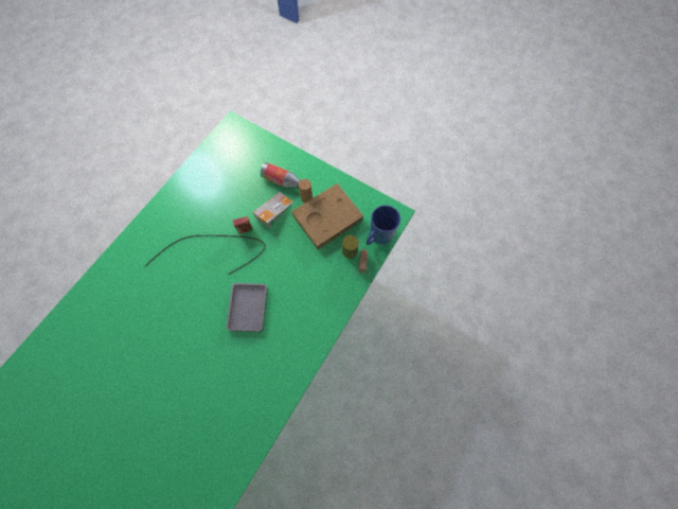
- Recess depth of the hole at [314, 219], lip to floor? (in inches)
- 0.3 inches
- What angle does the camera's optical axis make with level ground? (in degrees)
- 70°
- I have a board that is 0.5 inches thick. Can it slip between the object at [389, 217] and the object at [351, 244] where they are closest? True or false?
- true
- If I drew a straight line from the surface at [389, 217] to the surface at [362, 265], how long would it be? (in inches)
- 6.8 inches
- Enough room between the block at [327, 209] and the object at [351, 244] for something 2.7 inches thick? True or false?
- false
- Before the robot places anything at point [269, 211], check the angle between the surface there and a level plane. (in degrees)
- 21°
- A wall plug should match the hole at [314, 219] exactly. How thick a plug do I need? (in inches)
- 1.9 inches
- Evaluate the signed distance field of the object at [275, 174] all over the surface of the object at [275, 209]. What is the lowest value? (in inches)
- 0.9 inches
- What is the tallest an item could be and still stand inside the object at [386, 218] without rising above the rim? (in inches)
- 4.3 inches
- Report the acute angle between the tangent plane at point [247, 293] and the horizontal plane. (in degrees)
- 0°
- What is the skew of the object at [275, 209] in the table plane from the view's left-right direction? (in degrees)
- 53°
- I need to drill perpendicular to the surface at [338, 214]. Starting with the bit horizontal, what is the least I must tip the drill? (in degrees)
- 90°
